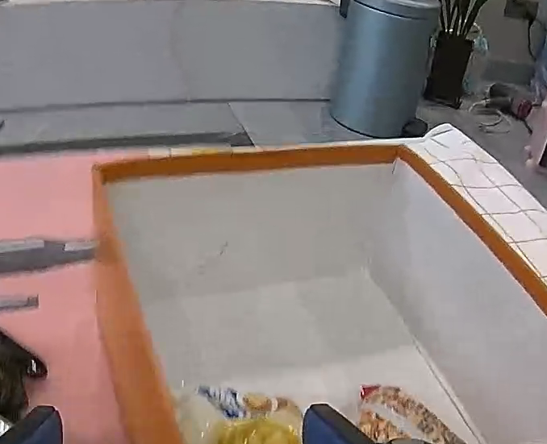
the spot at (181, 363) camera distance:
36.4 cm
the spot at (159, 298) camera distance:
39.8 cm
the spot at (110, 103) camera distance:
154.2 cm
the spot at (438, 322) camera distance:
39.1 cm
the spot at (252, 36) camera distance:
156.5 cm
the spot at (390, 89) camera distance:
155.5 cm
